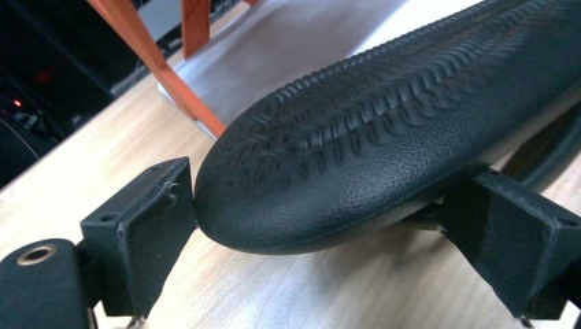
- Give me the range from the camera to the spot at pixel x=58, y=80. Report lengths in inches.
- Roughly 57.6 inches.
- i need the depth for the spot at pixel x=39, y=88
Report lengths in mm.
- The camera is 1481 millimeters from the spot at pixel x=39, y=88.
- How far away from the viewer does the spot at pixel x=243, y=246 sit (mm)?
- 83 millimeters or so.
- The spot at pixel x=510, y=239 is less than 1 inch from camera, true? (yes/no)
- no
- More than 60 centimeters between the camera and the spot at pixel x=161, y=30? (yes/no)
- yes
